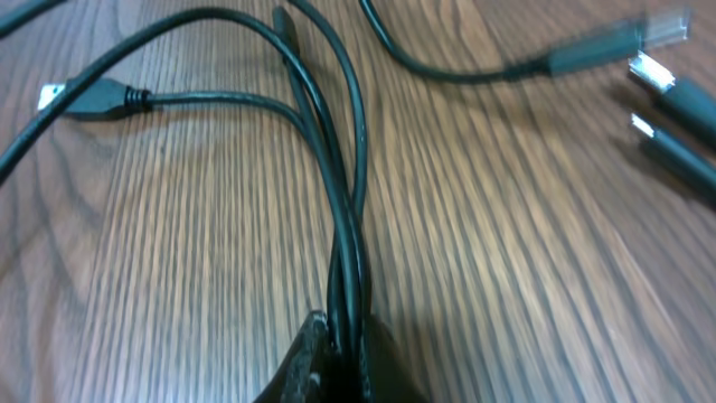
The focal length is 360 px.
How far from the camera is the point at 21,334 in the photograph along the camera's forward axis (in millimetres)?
105

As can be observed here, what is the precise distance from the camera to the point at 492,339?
0.092 meters

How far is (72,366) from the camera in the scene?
99 mm

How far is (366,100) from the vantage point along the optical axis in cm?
13.3

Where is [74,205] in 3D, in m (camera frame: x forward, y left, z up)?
(0.124, 0.097, -0.002)

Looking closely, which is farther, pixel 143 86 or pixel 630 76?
pixel 143 86

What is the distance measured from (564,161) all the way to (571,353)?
2.24 inches

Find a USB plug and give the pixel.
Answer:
[83, 100]

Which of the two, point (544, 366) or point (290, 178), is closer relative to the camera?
point (544, 366)

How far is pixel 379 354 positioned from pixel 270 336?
40 millimetres

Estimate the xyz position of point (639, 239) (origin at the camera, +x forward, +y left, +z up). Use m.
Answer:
(0.100, -0.079, -0.011)

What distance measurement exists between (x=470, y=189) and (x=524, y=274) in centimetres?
2.9

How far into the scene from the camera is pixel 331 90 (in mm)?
138

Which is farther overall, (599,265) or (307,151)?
(307,151)

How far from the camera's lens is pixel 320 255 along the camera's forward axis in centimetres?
10.7

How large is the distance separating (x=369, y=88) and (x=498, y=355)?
0.097m

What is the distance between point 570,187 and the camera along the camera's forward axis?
0.109m

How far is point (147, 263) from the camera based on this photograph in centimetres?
11.1
